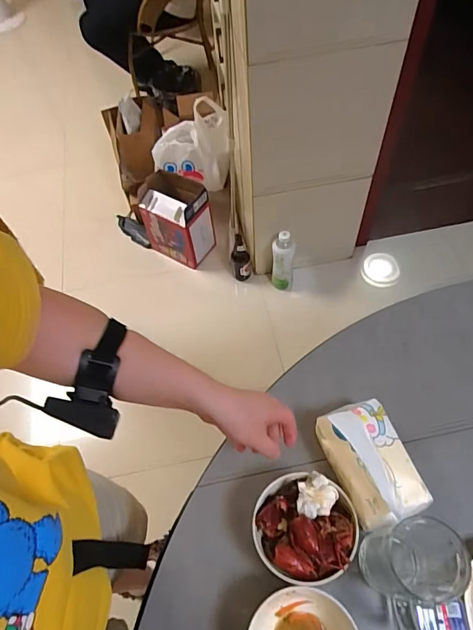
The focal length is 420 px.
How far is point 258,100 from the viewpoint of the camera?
51.01 inches

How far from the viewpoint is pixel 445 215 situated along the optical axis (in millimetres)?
2050

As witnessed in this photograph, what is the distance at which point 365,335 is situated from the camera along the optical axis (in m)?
0.69

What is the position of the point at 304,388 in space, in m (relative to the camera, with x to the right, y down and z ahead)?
(0.105, 0.117, 0.643)

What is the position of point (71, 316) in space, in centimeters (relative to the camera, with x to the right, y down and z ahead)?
(-15.5, 0.3, 39.4)

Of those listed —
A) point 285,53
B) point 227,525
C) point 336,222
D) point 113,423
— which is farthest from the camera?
point 336,222

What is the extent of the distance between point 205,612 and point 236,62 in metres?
1.49

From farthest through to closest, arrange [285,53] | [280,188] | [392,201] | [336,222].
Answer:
1. [392,201]
2. [336,222]
3. [280,188]
4. [285,53]

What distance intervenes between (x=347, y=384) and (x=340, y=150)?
1013 millimetres

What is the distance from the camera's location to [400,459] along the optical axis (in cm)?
50.3

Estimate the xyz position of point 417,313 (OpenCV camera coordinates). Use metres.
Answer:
(0.291, 0.000, 0.677)

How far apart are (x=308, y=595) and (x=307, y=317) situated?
4.422 feet

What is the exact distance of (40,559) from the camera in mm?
331

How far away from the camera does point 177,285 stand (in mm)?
1972

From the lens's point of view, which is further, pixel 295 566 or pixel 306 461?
pixel 306 461

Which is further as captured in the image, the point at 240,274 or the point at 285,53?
the point at 240,274

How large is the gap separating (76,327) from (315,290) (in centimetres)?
146.6

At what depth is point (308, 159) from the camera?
1439 mm

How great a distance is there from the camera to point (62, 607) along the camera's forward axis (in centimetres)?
36.5

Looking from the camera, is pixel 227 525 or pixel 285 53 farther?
pixel 285 53

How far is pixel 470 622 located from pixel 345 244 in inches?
59.52

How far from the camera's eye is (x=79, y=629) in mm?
384

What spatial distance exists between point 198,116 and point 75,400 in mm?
1552
